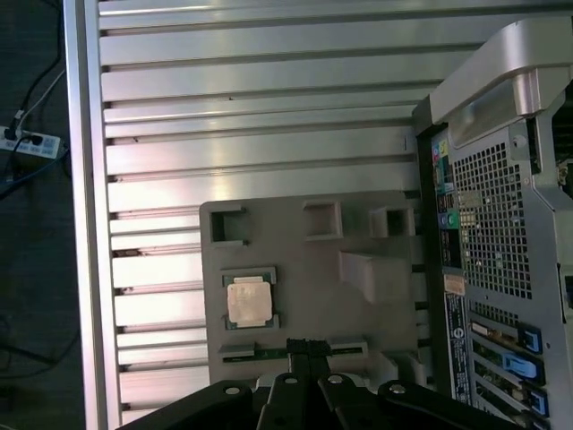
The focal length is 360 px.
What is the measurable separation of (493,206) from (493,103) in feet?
0.251

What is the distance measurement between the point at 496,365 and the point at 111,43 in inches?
19.53

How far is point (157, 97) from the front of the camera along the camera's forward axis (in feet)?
1.236

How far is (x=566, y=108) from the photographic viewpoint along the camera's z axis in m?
0.366

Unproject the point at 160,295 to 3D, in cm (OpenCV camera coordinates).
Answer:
(-13.1, 7.9, 36.9)

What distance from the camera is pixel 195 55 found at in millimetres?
379

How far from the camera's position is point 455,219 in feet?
1.072

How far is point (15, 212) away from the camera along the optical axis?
3.831 ft

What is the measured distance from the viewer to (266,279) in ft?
1.162

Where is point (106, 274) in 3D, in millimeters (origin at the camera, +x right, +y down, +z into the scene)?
(-188, 57, 367)

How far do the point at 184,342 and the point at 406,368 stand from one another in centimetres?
22.5

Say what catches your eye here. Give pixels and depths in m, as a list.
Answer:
- grey fixture plate (286, 252): 0.366 m

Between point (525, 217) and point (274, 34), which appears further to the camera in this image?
point (274, 34)

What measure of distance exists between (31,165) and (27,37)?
1.456 feet

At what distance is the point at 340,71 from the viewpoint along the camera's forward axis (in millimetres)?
382

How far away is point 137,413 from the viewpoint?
0.364m

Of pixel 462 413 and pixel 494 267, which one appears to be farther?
pixel 494 267

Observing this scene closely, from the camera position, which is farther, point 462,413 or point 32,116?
point 32,116
